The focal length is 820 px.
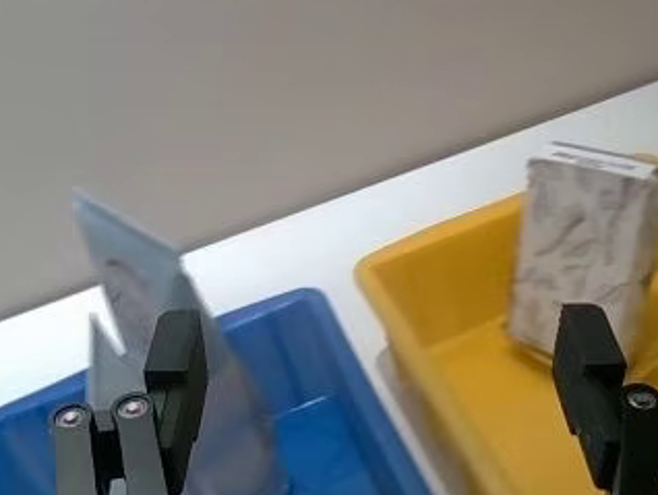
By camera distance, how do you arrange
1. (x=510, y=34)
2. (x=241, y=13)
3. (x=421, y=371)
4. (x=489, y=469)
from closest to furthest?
(x=489, y=469)
(x=421, y=371)
(x=241, y=13)
(x=510, y=34)

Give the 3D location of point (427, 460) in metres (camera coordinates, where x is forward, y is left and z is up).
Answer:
(0.401, -0.049, -0.105)

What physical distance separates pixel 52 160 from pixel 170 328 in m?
0.402

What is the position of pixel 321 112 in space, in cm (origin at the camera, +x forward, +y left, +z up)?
(59.9, 0.5, 9.9)

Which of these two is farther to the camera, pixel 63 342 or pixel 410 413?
pixel 63 342

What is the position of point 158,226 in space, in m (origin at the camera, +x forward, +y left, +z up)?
(0.594, 0.123, 0.015)

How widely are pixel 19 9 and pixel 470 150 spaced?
35.1cm

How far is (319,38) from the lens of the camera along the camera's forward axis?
0.572 meters

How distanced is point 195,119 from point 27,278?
162 mm

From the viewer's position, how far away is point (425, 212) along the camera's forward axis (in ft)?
1.957

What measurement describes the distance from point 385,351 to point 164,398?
1.045 feet

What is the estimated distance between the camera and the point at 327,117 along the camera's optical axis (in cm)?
60.3

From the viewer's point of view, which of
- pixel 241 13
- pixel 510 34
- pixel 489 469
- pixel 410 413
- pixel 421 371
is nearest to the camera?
pixel 489 469

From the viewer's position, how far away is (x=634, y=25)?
0.663 metres

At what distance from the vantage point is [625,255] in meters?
0.360

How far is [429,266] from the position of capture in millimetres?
430

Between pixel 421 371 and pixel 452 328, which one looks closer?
pixel 421 371

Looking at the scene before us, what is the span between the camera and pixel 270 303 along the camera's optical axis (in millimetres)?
424

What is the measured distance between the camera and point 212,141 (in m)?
0.579

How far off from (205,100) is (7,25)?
0.439 feet

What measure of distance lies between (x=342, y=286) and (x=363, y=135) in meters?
0.140

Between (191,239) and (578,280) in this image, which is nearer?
(578,280)

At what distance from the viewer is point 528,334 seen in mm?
417
